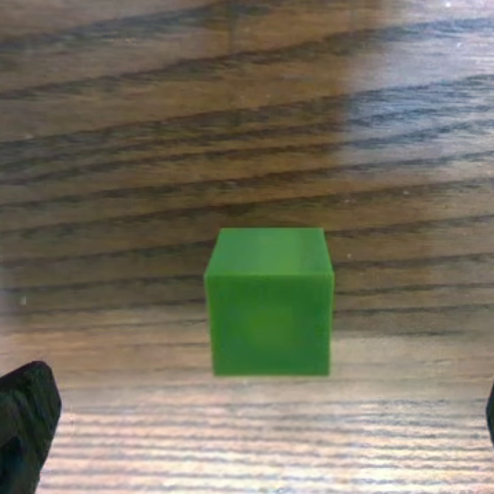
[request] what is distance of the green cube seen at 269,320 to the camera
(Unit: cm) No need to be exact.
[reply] 9 cm
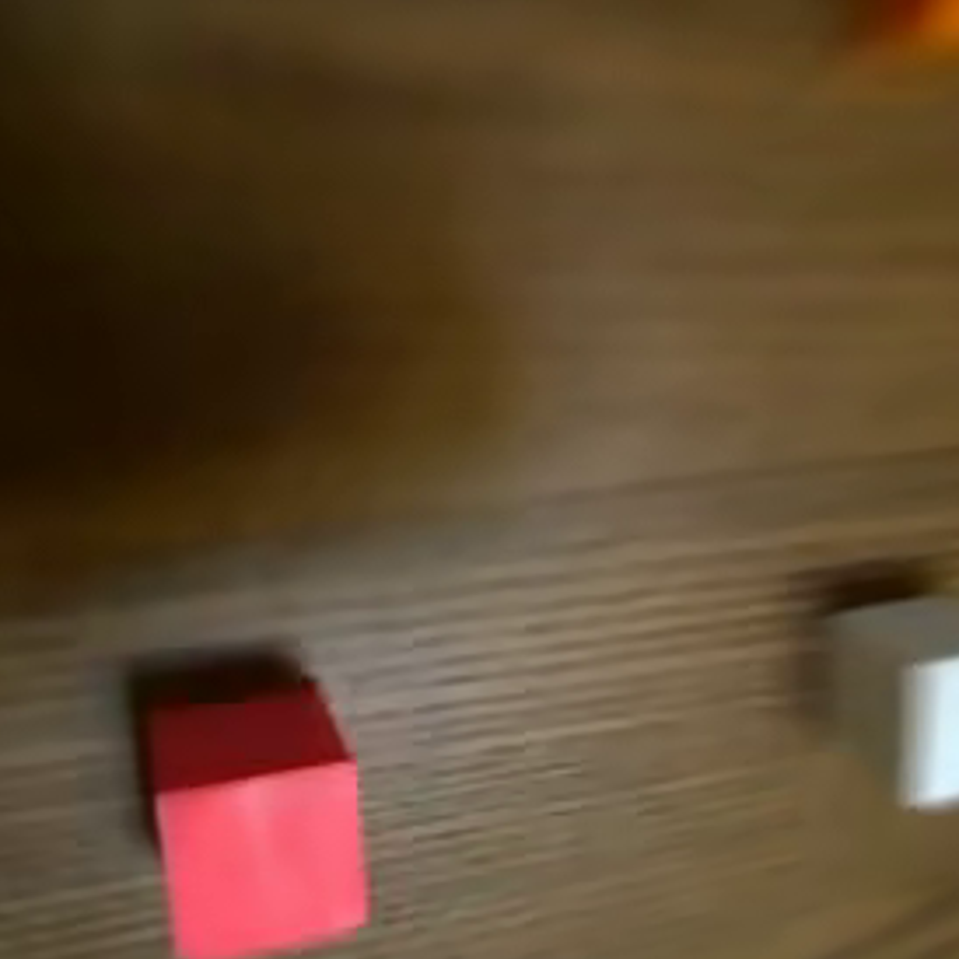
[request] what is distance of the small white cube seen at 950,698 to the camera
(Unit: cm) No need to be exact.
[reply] 18 cm
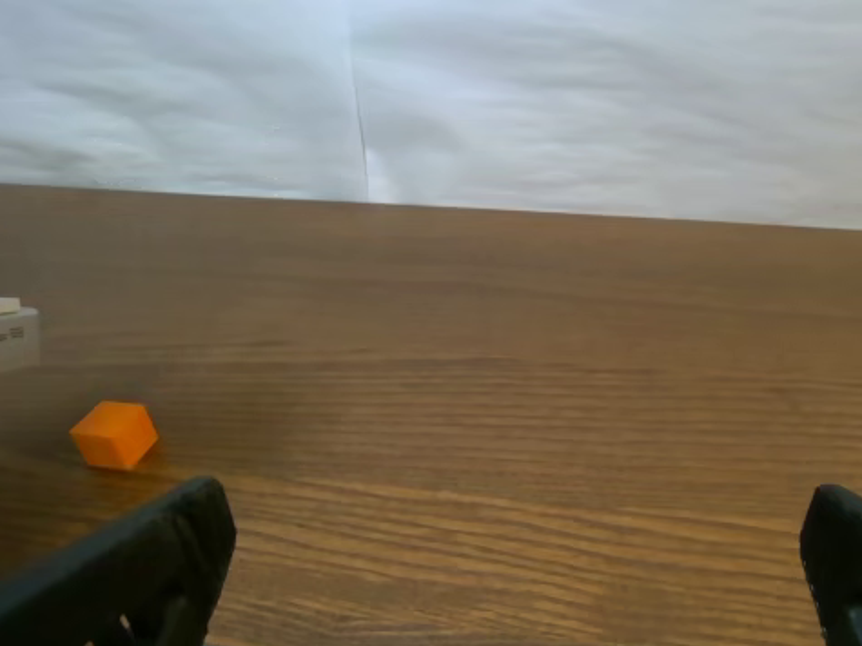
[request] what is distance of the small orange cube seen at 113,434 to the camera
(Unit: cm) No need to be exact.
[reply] 32 cm
